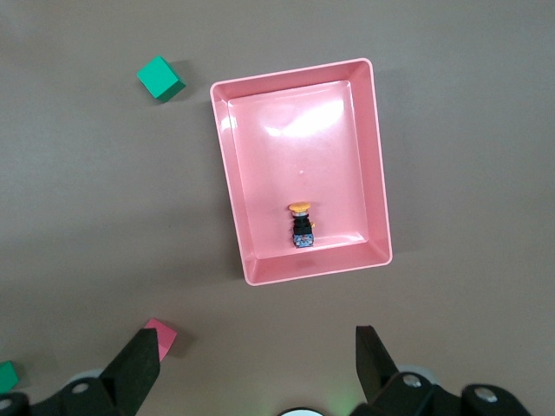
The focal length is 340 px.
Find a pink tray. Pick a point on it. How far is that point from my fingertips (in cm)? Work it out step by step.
Where the fingertips would meet: pixel (257, 331), depth ~ 16.4 cm
Pink tray: pixel (299, 133), depth ~ 59.7 cm
Forward = object depth - fingertip depth = 59.7 - 16.4 = 43.3 cm
Right of the fingertips ~ 4.7 cm
Down from the fingertips ~ -19.4 cm
Straight-line distance = sqrt(forward**2 + right**2 + down**2) = sqrt(43.3**2 + 4.7**2 + (-19.4)**2) = 47.7 cm
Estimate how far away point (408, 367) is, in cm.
69.2
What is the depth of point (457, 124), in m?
0.60
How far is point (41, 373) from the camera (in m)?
0.68
